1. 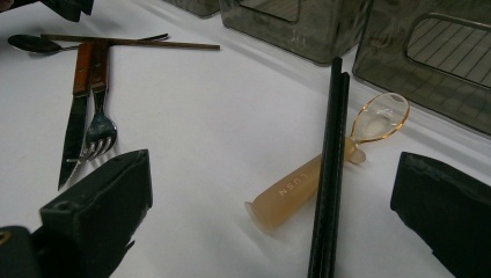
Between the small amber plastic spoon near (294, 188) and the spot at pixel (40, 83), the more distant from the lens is the spot at pixel (40, 83).
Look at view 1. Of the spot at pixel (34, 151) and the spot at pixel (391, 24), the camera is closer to the spot at pixel (391, 24).
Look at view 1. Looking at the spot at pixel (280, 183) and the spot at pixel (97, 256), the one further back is the spot at pixel (280, 183).
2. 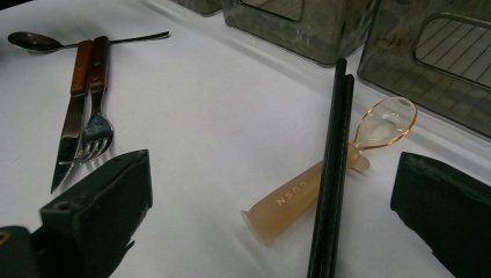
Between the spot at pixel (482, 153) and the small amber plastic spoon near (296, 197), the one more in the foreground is the small amber plastic spoon near (296, 197).
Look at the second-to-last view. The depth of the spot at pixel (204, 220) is 14.4 cm.
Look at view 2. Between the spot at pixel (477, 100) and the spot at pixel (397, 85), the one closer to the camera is the spot at pixel (477, 100).
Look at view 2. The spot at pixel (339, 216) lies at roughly 12.4 cm from the camera.
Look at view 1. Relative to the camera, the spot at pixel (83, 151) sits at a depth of 18.3 cm.
